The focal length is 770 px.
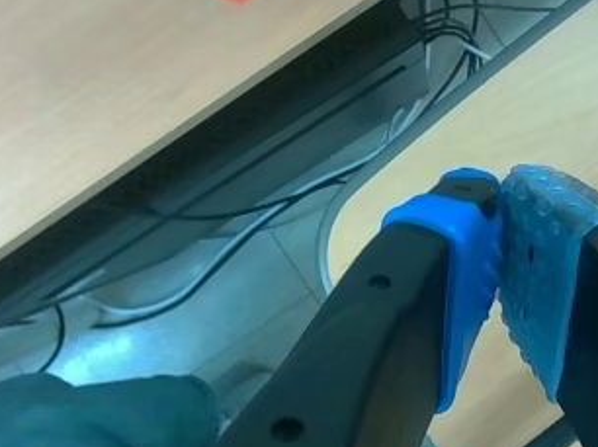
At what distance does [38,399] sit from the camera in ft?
2.703

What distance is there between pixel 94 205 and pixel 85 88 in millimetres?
173

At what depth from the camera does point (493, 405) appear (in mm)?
432

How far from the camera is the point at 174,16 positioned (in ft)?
1.522

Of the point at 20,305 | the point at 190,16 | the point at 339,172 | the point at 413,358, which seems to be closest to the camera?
the point at 413,358

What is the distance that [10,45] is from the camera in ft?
1.587

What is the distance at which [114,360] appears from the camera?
1269 millimetres

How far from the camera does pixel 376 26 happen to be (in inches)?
22.28

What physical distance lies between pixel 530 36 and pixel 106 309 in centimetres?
97.7

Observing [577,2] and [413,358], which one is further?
[577,2]

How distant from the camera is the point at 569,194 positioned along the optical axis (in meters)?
0.112

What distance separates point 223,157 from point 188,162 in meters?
0.027

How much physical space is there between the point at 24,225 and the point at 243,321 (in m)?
0.762

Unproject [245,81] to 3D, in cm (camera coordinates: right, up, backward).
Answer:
(-3.1, 8.4, -46.0)

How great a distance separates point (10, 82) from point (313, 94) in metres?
0.201

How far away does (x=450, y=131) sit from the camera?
426mm

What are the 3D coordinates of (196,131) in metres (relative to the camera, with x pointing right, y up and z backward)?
(-0.074, 0.068, -0.583)

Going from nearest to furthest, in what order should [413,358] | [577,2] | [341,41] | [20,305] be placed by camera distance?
[413,358], [577,2], [341,41], [20,305]

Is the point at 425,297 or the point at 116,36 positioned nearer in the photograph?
the point at 425,297

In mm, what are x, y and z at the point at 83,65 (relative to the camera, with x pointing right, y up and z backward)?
(-126, 95, -477)

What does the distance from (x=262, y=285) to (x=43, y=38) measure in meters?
0.780

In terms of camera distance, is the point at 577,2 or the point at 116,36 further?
the point at 116,36

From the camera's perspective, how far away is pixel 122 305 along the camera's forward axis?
1.260 m
